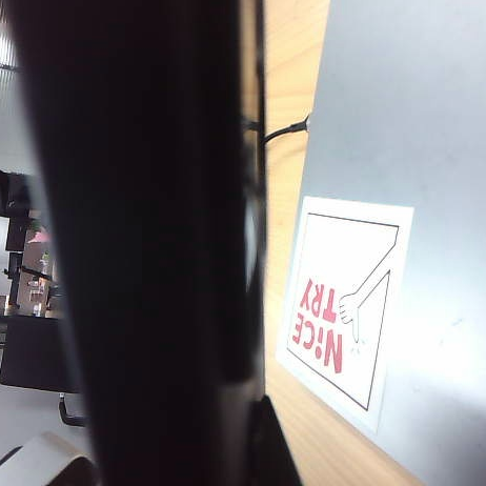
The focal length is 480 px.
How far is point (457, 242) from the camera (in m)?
0.165
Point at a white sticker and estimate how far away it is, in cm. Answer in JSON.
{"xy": [350, 243], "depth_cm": 22.1}
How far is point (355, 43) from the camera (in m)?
0.239
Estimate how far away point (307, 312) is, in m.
0.250
